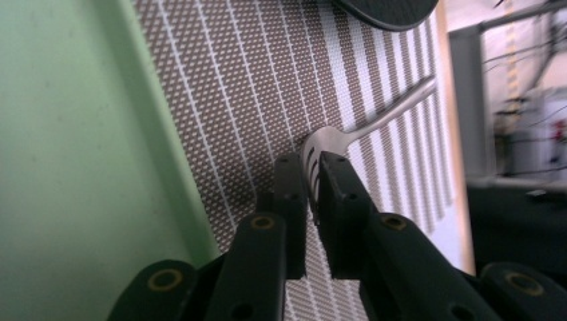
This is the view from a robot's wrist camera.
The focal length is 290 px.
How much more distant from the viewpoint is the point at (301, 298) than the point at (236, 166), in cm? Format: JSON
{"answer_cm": 3.1}

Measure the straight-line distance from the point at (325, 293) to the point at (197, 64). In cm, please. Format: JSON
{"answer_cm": 14.1}

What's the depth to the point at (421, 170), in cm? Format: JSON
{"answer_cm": 24.1}

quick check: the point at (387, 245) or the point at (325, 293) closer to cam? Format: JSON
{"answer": "point at (387, 245)"}

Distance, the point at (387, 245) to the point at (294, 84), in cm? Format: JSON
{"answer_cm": 10.1}

